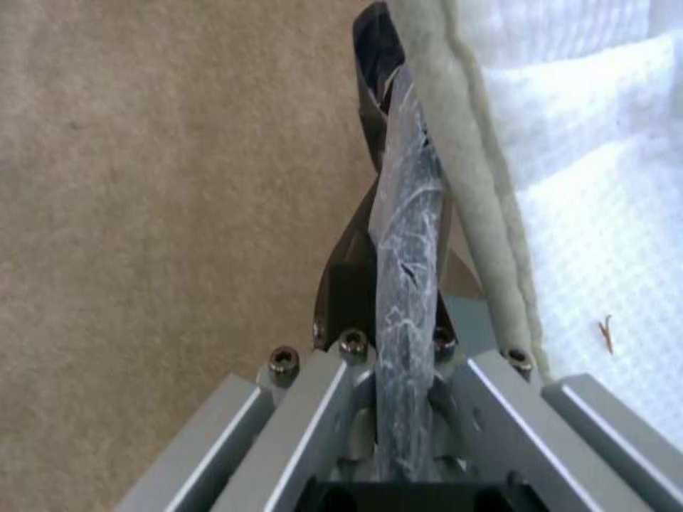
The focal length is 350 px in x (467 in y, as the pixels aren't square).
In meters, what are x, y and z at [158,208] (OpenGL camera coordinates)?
(-0.227, 0.047, -0.432)

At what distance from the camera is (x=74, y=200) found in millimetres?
421

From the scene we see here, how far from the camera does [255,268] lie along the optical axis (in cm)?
42.6

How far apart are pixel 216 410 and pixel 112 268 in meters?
0.41

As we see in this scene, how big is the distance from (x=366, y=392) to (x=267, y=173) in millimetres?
397

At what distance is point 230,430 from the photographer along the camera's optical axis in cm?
7.3

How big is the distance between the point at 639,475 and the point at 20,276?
1.735 feet

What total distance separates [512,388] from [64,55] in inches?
24.59

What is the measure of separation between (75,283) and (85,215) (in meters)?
0.07

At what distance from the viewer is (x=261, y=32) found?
1.743ft

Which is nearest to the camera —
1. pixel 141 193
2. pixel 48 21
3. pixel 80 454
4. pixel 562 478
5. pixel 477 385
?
pixel 562 478

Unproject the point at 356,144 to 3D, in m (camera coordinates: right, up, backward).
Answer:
(0.022, 0.120, -0.494)

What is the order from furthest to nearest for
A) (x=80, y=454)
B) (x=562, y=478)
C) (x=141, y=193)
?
(x=141, y=193)
(x=80, y=454)
(x=562, y=478)

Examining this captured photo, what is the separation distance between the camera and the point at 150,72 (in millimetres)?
487

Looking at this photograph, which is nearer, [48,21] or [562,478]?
[562,478]

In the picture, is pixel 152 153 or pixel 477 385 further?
pixel 152 153

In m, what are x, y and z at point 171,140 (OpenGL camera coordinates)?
(-0.225, 0.117, -0.461)

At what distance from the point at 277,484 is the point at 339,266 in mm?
72

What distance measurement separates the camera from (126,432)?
0.36 m

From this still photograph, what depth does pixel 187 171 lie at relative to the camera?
1.478 feet

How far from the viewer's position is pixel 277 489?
2.38 inches

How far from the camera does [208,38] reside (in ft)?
1.69
